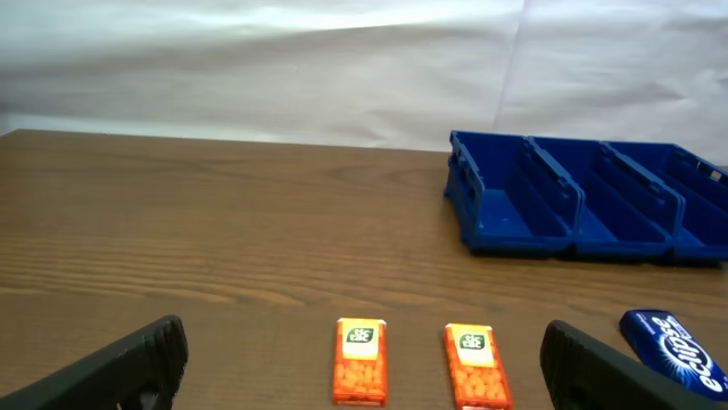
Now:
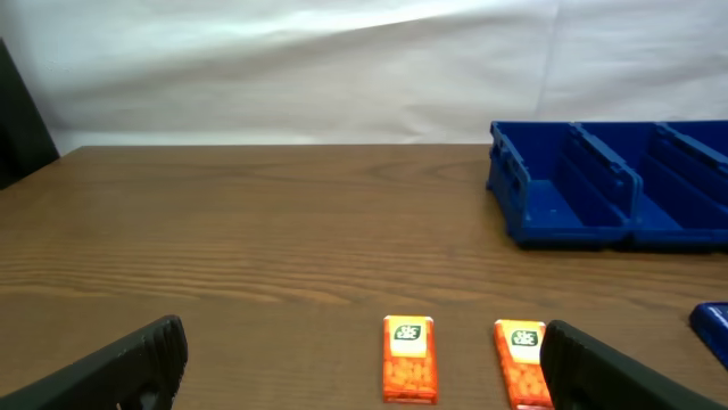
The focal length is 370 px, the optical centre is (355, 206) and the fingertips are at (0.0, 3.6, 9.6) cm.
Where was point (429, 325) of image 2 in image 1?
[382, 328]
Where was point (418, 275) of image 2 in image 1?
[373, 278]
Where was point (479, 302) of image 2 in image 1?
[431, 306]
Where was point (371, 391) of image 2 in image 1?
[321, 393]
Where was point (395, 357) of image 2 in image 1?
[347, 359]
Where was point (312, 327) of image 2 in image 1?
[263, 329]
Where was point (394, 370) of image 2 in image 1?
[345, 373]
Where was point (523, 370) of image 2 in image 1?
[470, 373]
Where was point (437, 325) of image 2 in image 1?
[389, 328]
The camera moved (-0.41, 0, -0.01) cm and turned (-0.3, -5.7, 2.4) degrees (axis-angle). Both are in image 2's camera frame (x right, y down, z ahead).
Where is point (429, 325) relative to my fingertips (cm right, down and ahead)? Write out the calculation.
In image 1: (382, 328)
Lens distortion: small
Corrected for the turn = (382, 328) rotated by (0.3, 5.7, -2.4) degrees = (424, 325)
Shift in x = 424 - 429 = -5 px, too small to triangulate
Depth by eye: about 28.1 cm
Right of the camera = (x - centre x) * depth / focal length = (429 - 355) * 28.1 / 370 = 5.6 cm
Down from the camera = (y - centre y) * depth / focal length = (325 - 206) * 28.1 / 370 = 9.0 cm
Offset = (right, down, depth) - fingertips = (5.6, 9.0, 28.1) - (0.0, 3.6, 9.6) = (5.6, 5.4, 18.5) cm
Between the fingers? no
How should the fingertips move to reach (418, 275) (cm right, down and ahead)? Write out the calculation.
In image 1: (373, 278)
Lens distortion: small
Corrected for the turn = (373, 278) rotated by (0.3, 5.7, -2.4) degrees = (413, 275)
Shift in x = 413 - 418 = -5 px, too small to triangulate
Depth by eye: about 35.1 cm
Right of the camera = (x - centre x) * depth / focal length = (418 - 355) * 35.1 / 370 = 6.0 cm
Down from the camera = (y - centre y) * depth / focal length = (275 - 206) * 35.1 / 370 = 6.5 cm
Offset = (right, down, depth) - fingertips = (6.0, 6.5, 35.1) - (0.0, 3.6, 9.6) = (6.0, 2.9, 25.5) cm
Between the fingers? no
